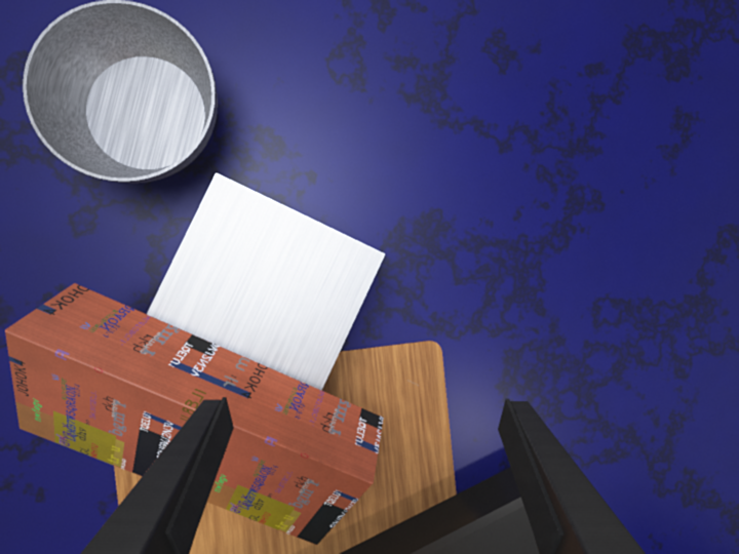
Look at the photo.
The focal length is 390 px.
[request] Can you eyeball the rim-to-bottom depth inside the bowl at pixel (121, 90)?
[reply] 0.027 meters.
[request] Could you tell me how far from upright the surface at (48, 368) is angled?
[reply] 55 degrees.
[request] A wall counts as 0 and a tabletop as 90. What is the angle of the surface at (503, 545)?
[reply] 90 degrees.
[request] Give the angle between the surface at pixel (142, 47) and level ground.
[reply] 51 degrees.
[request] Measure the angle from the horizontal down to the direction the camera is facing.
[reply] 84 degrees.
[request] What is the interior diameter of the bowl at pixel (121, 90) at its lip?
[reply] 0.089 meters.
